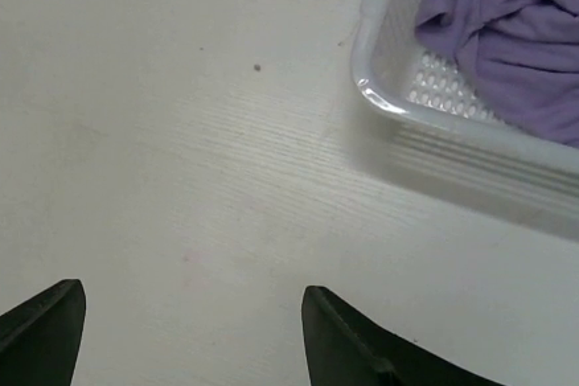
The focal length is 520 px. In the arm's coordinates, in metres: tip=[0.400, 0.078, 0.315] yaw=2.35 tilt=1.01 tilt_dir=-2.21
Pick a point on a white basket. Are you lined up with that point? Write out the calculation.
White basket: pixel (479, 140)
Where the gripper would land if it went straight down: (284, 296)
Offset right in the image ≈ 0.132 m
Offset up in the image ≈ 0.099 m
Image right, in the arm's axes = (cos(yaw), sin(yaw)) = (cos(2.35), sin(2.35)) = (-0.703, 0.711)
Image up, in the arm's axes = (-sin(yaw), cos(yaw)) = (-0.711, -0.703)
Move = offset right × image right + offset up × image up = 0.132 × (-0.703, 0.711) + 0.099 × (-0.711, -0.703) = (-0.163, 0.024) m
Target = tip + move = (0.400, 0.078) + (-0.163, 0.024) = (0.237, 0.102) m
Length of the move = √((-0.163)² + 0.024²) = 0.165 m
Lined up (within 0.02 m)? 0.165 ≥ 0.02, so no
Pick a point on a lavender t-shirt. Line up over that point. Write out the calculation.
Lavender t-shirt: pixel (543, 7)
Where the gripper would land if it went straight down: (284, 296)
Offset right in the image ≈ 0.195 m
Offset up in the image ≈ 0.215 m
Image right, in the arm's axes = (cos(yaw), sin(yaw)) = (cos(2.35), sin(2.35)) = (-0.703, 0.711)
Image up, in the arm's axes = (-sin(yaw), cos(yaw)) = (-0.711, -0.703)
Move = offset right × image right + offset up × image up = 0.195 × (-0.703, 0.711) + 0.215 × (-0.711, -0.703) = (-0.290, -0.013) m
Target = tip + move = (0.400, 0.078) + (-0.290, -0.013) = (0.110, 0.065) m
Length of the move = √((-0.290)² + (-0.013)²) = 0.290 m
Lined up already (within 0.02 m)? 0.290 ≥ 0.02, so no
